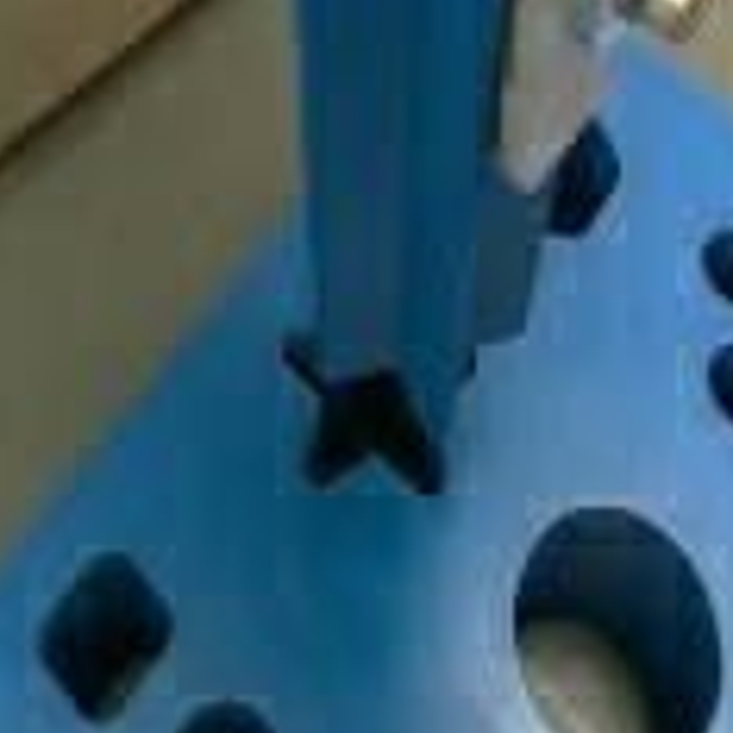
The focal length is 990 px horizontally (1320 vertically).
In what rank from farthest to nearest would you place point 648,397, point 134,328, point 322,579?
point 134,328, point 648,397, point 322,579

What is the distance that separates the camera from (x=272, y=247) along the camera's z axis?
0.248 meters

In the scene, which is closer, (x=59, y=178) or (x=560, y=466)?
(x=560, y=466)

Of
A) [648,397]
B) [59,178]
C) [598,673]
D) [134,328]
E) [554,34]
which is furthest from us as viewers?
[59,178]

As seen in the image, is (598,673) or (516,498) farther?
(598,673)

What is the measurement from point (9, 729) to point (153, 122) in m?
0.171

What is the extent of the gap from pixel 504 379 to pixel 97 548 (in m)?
0.096

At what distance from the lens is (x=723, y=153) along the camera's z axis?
26.5 cm

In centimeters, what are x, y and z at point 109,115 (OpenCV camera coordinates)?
(-8.7, -6.3, 32.6)

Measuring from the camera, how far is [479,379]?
0.768ft

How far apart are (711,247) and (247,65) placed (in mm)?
164

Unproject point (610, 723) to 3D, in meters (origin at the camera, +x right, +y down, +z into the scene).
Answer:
(0.061, 0.066, 0.253)

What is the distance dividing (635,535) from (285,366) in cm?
8.5

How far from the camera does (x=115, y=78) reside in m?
0.333

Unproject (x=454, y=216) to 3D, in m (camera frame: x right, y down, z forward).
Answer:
(0.013, -0.017, 0.142)

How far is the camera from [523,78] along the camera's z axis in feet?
0.393

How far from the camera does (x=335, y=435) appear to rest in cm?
23.4

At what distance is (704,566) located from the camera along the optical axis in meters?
0.218

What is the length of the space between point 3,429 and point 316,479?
0.343 ft

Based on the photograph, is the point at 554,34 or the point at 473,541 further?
the point at 473,541

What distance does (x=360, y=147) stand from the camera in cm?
14.5

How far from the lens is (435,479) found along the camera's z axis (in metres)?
0.229

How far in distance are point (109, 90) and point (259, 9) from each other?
0.059 m
